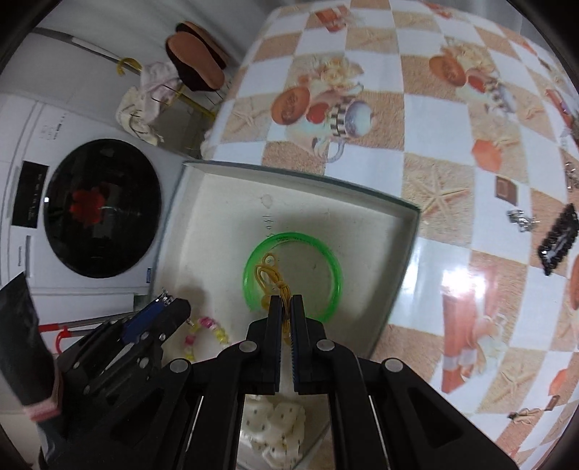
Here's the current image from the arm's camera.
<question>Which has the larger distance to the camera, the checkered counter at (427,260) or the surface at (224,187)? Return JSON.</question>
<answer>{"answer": "surface at (224,187)"}</answer>
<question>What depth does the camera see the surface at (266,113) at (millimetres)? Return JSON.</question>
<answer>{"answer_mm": 204}</answer>
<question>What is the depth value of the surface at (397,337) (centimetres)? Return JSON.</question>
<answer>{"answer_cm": 14.1}</answer>
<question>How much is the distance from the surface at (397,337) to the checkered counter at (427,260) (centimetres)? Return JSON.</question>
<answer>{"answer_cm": 6.1}</answer>
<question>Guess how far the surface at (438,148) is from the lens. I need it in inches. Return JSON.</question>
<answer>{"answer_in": 5.3}</answer>
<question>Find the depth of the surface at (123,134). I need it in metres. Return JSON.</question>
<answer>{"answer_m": 0.572}</answer>
